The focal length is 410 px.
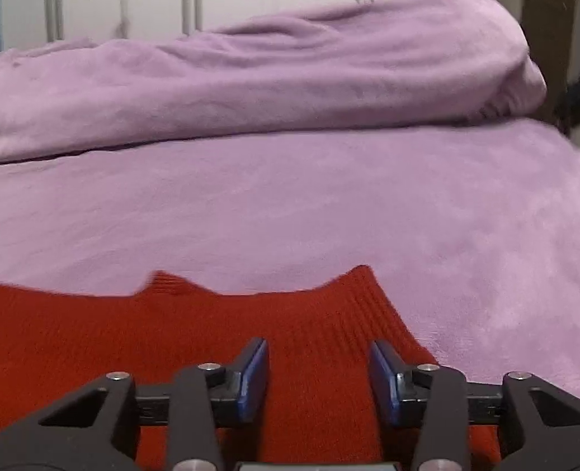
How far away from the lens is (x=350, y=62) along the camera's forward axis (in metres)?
0.54

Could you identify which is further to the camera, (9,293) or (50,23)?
(50,23)

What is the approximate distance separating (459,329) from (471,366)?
26 mm

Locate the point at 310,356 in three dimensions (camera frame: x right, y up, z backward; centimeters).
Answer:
(0.8, -4.8, -16.0)

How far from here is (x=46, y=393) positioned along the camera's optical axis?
0.14 metres

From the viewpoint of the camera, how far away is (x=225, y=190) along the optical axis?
1.239 ft

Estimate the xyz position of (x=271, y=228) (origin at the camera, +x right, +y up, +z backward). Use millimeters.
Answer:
(-14, 5, -312)

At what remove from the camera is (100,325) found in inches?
6.92

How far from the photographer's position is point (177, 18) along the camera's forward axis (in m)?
1.81

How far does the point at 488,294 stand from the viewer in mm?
225

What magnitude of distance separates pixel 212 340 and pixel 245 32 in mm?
728

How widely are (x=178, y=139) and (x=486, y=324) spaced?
0.43 metres

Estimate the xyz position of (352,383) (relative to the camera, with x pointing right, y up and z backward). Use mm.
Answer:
(22, -54, -146)

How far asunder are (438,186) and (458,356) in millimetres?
214

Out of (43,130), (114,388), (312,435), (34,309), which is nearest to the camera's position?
(114,388)

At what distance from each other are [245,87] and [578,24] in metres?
2.79

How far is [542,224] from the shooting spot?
0.29 meters

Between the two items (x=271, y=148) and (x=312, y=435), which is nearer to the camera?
(x=312, y=435)

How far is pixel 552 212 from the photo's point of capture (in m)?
0.31

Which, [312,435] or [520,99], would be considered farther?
[520,99]

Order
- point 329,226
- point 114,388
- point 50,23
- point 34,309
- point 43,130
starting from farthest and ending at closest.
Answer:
point 50,23 → point 43,130 → point 329,226 → point 34,309 → point 114,388

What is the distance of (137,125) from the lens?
50.3cm

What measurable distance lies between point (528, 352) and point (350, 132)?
0.39 m
